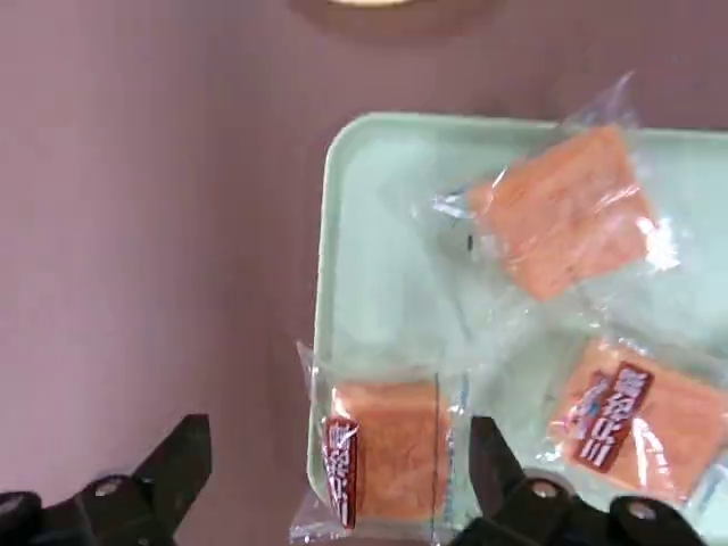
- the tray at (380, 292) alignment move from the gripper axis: right: 0.6 inches, up: 1.0 inches
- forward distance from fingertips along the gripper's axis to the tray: 5.4 inches
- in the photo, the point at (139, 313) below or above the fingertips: above
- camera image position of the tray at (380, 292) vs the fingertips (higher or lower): higher
